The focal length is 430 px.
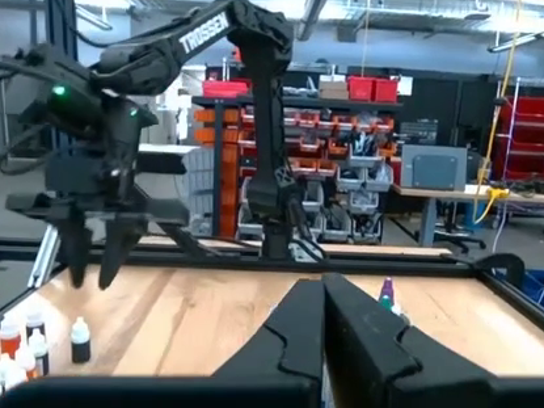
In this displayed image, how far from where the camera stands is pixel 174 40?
507 mm

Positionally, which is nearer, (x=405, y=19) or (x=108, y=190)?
(x=108, y=190)

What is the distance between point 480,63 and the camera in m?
4.699

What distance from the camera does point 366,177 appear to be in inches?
88.53

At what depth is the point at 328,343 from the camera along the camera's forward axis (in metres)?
0.089

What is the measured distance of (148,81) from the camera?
46.7cm

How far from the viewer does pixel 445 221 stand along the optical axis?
3610 millimetres

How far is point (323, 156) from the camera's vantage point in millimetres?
2270

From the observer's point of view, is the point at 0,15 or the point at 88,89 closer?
the point at 88,89

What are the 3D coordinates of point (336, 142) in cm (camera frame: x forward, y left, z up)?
(226.5, -34.2, 32.6)

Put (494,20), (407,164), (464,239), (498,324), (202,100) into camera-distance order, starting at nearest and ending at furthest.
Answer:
(498,324) < (407,164) < (202,100) < (464,239) < (494,20)

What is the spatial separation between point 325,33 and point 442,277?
447.2 cm

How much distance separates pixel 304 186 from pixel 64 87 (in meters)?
1.950

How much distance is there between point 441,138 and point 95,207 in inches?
162.31

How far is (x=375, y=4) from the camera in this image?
4.586m

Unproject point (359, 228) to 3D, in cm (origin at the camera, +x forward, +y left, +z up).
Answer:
(232.5, -48.3, -13.7)

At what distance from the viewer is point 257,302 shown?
0.619m

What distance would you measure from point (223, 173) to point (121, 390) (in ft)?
8.348

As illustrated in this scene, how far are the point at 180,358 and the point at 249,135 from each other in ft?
6.415

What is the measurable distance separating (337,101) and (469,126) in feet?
7.872

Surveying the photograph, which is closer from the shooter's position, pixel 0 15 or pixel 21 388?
pixel 21 388

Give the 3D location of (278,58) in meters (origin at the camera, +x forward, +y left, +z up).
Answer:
(0.658, -0.010, 0.223)

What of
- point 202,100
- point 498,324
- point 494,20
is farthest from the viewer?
point 494,20
